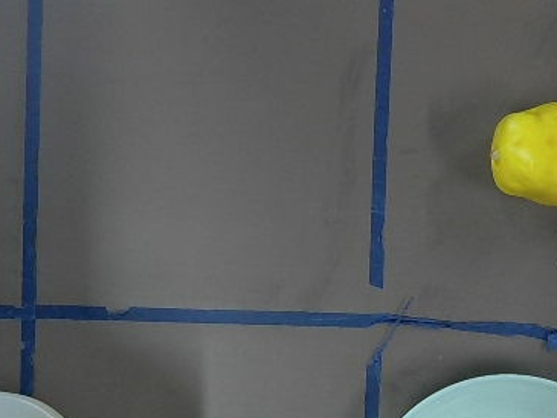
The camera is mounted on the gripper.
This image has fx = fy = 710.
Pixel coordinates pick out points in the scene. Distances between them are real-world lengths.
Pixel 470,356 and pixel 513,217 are 102mm apart.
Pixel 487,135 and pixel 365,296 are 141mm apart.
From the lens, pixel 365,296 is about 492mm away.
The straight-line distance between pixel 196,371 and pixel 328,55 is 240mm.
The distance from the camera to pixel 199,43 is 501mm.
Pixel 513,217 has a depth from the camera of 490mm.
